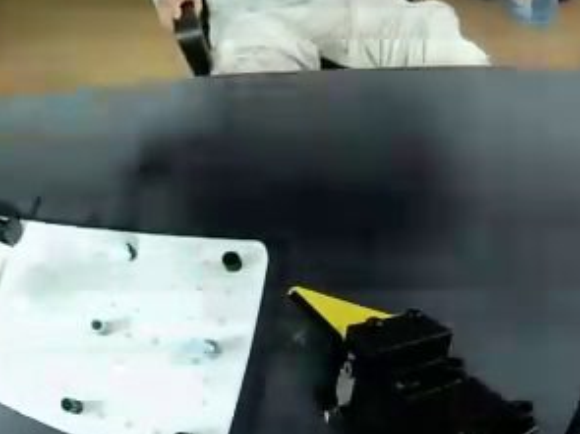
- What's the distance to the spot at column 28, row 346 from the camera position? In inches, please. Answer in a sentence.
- The range from the camera to the spot at column 28, row 346 is 10.1 inches.
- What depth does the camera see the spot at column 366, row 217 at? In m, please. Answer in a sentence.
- From where the picture was taken, the spot at column 366, row 217 is about 0.297 metres away.
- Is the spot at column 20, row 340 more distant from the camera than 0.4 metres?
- No.
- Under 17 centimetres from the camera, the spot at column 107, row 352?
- No.
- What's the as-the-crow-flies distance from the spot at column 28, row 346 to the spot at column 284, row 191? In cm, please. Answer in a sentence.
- The spot at column 28, row 346 and the spot at column 284, row 191 are 22.6 centimetres apart.
